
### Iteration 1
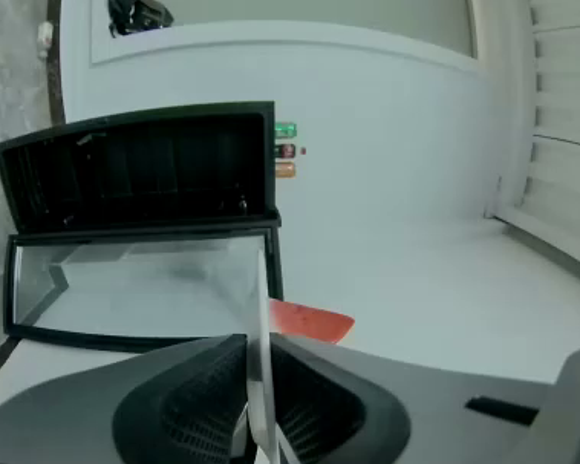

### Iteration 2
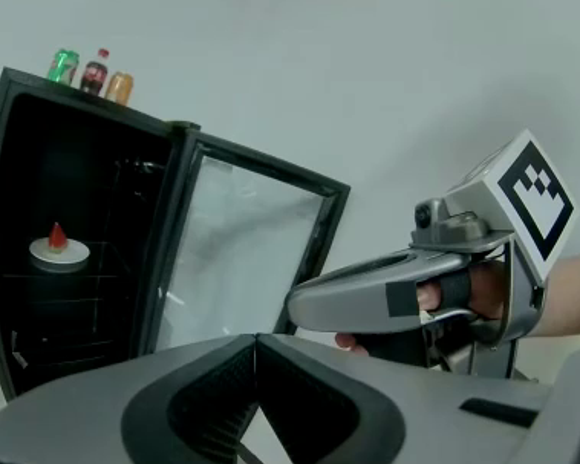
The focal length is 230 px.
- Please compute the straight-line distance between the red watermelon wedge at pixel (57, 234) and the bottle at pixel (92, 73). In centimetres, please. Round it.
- 43 centimetres
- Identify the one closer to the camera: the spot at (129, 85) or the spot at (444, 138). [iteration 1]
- the spot at (129, 85)
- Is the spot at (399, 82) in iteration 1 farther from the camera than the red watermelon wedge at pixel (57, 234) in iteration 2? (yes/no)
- yes
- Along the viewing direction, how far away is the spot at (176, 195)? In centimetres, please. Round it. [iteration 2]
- 43 centimetres
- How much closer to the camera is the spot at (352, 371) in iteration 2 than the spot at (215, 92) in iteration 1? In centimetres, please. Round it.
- 72 centimetres
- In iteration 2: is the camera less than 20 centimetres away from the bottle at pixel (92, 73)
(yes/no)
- no
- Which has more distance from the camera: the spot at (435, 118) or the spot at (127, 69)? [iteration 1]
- the spot at (435, 118)
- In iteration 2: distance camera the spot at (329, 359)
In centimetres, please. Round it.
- 8 centimetres
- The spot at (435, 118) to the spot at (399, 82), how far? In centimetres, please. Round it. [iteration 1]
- 26 centimetres
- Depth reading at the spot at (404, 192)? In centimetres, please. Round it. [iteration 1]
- 110 centimetres
